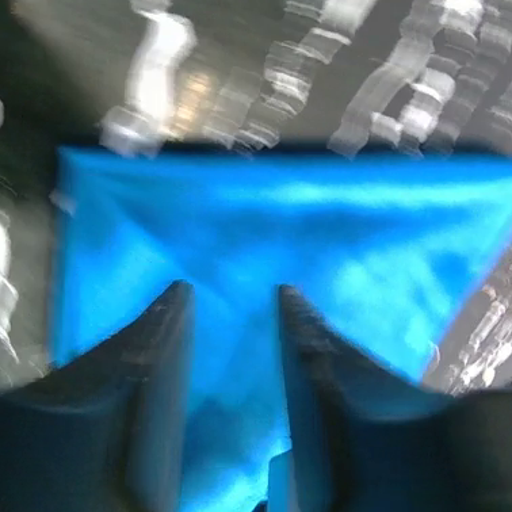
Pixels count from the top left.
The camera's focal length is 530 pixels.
Question: Estimate the straight-line distance from the gripper tips to the blue napkin at (x=388, y=240).
Answer: about 12.2 cm

